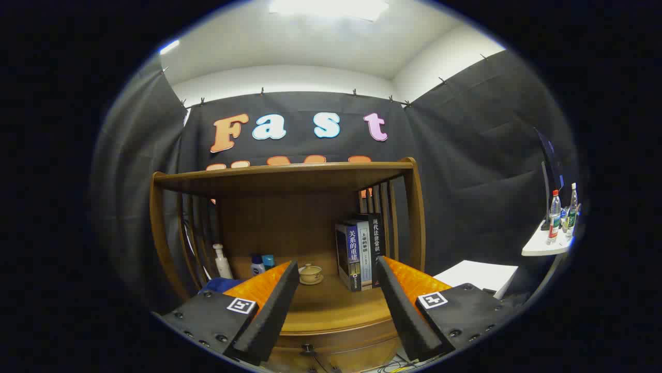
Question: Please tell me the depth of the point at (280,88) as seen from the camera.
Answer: 145.3 cm

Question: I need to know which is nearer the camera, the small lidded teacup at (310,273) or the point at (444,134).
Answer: The small lidded teacup at (310,273)

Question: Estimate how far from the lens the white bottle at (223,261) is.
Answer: 45.2 cm

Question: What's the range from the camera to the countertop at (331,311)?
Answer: 37.5 cm

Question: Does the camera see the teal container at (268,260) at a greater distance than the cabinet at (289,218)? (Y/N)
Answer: N

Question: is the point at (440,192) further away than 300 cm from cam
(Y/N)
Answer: N

